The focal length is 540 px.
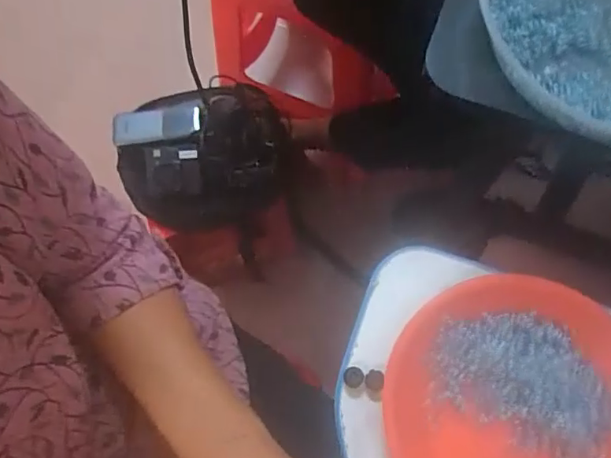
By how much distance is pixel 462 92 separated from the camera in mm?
394

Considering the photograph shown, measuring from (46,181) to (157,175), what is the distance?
448mm

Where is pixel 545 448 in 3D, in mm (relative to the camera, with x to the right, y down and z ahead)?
(176, 161, 398)

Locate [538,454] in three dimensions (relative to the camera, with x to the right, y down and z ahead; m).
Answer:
(0.171, 0.166, 0.398)

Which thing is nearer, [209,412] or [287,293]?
[209,412]

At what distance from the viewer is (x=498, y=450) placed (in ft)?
1.32

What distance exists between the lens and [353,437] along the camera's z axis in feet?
1.36

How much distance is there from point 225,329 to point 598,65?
1.266 feet

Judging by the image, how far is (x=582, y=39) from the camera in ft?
1.29

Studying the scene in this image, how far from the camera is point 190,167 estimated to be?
0.77 meters

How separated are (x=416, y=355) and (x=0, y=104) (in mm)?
326

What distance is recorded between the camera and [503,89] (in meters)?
0.39

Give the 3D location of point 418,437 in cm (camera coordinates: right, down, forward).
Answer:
(8.6, 15.8, 41.0)

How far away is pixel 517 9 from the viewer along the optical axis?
1.280ft

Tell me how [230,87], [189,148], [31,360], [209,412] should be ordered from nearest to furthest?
[31,360] < [209,412] < [189,148] < [230,87]

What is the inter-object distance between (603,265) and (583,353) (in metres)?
0.20

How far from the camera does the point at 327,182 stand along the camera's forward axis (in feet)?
3.25

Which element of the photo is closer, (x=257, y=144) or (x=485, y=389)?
(x=485, y=389)

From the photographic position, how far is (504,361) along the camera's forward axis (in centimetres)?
40.8

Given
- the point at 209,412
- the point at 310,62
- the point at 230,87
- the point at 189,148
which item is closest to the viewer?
the point at 209,412

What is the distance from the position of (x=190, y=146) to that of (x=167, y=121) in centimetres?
5.9
